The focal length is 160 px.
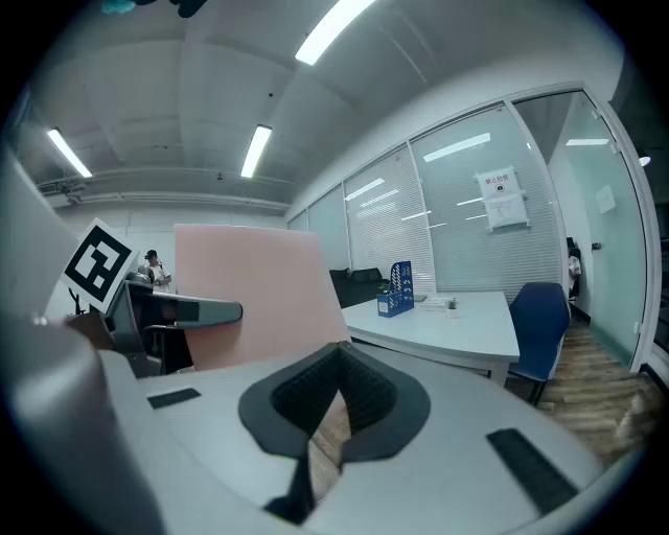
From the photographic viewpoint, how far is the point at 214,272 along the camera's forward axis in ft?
0.545

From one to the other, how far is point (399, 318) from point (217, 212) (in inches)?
169.61

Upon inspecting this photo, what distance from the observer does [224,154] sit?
256.7 cm

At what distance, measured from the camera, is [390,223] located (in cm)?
167.9

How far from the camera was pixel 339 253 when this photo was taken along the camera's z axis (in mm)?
2372

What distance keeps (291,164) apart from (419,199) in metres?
3.191

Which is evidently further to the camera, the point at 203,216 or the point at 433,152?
the point at 203,216

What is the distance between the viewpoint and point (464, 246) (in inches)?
43.87

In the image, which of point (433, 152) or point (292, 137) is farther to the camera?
point (292, 137)

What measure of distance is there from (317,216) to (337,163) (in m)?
0.984

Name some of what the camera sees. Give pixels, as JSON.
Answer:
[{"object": "paper notice", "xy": [501, 203]}]

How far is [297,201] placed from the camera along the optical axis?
334.9cm

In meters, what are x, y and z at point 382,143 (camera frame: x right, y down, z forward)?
(0.553, -1.529, 1.651)

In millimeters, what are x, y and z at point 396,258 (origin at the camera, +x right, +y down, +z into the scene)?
(635, -76, 1642)

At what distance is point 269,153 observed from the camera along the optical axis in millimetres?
2807

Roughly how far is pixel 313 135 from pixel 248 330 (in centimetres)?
357.4

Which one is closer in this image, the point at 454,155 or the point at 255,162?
the point at 454,155

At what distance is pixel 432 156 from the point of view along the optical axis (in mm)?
1233
